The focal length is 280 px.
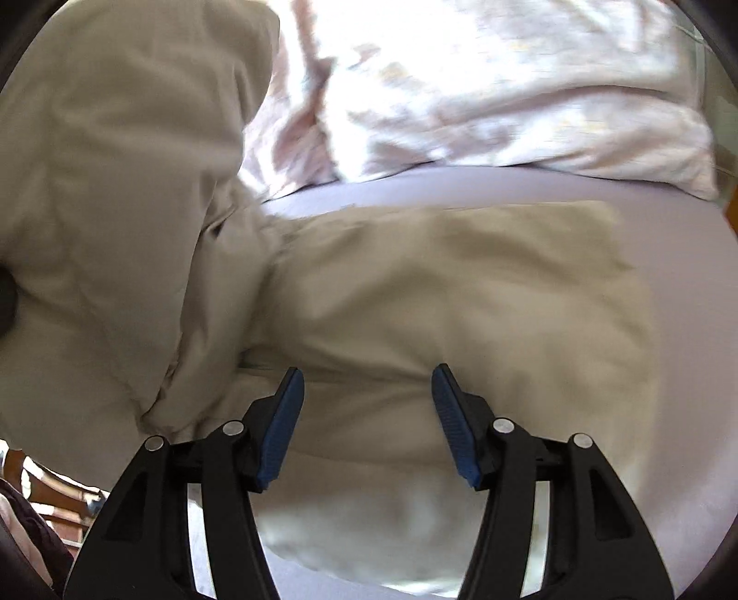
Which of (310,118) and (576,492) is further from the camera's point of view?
(310,118)

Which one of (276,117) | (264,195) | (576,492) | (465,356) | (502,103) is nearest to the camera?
(576,492)

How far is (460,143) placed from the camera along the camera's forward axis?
0.287 meters

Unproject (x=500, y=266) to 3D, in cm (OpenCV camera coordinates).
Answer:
(6.9, -1.9, 13.8)

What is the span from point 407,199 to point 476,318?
0.193m

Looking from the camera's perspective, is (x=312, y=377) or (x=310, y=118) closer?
(x=312, y=377)

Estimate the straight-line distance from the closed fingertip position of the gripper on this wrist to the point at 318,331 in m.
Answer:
0.034

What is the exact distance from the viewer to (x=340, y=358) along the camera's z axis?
0.127 metres

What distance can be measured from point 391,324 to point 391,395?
0.105 ft

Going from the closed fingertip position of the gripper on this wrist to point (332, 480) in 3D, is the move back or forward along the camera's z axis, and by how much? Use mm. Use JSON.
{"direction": "back", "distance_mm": 22}

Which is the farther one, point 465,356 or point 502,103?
point 502,103

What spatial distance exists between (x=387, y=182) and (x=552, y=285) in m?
0.240

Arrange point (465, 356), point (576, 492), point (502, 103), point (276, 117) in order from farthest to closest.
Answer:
point (276, 117)
point (502, 103)
point (465, 356)
point (576, 492)

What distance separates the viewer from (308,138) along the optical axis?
13.00 inches

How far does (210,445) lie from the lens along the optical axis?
0.201 ft

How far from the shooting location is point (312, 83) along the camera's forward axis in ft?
0.943

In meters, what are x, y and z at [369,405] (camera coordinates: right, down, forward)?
(0.000, 0.045, 0.120)

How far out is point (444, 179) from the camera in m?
0.291

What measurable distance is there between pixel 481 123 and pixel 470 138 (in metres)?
0.025

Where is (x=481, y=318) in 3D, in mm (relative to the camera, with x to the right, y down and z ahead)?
(51, 7, 124)

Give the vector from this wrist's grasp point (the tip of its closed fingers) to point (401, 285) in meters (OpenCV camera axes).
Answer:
(0.014, -0.045, 0.006)

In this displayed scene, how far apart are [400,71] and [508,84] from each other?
0.124 m

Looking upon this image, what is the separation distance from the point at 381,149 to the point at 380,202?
79 millimetres

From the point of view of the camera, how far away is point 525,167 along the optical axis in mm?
282

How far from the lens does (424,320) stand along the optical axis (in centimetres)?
12.7

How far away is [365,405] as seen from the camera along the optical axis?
0.120m

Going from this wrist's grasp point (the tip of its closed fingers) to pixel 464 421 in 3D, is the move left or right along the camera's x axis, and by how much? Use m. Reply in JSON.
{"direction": "right", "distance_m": 0.028}
